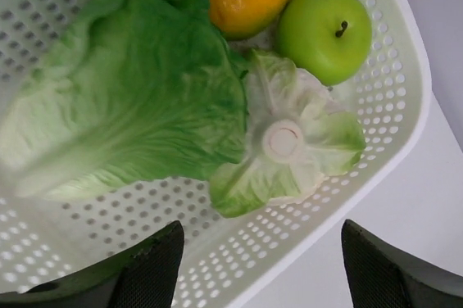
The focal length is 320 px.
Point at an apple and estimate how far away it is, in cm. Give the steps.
Location: (324, 25)
Opposite edges: (288, 6), (366, 58)
Size in the image = √((366 - 288)² + (58 - 6)²) = 94 px
True size ≈ 7.7 cm
Depth = focal length × true size / size in the image = 320 × 7.7 / 94 = 26.2 cm
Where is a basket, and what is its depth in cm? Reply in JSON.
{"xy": [50, 239], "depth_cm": 25.0}
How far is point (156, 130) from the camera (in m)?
0.189
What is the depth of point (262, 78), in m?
0.238
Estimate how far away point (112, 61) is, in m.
0.169
